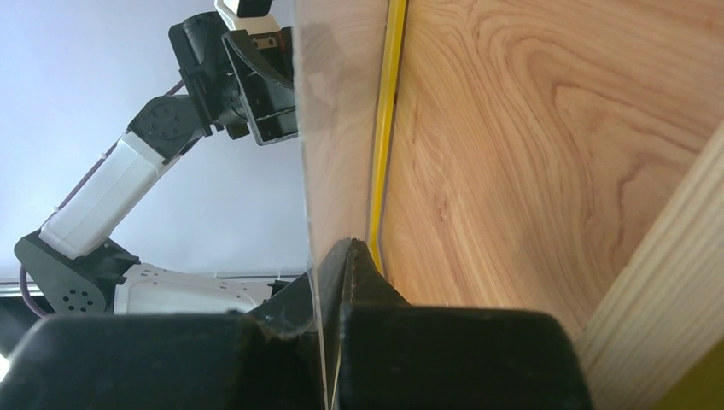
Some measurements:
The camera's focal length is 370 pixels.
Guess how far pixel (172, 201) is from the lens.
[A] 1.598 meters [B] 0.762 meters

B

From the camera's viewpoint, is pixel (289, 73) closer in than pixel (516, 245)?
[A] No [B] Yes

A

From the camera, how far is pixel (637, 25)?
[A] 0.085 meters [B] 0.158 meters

A

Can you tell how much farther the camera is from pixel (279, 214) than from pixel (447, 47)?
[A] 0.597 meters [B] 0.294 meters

A

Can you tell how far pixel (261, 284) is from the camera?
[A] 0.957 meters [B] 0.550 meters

B

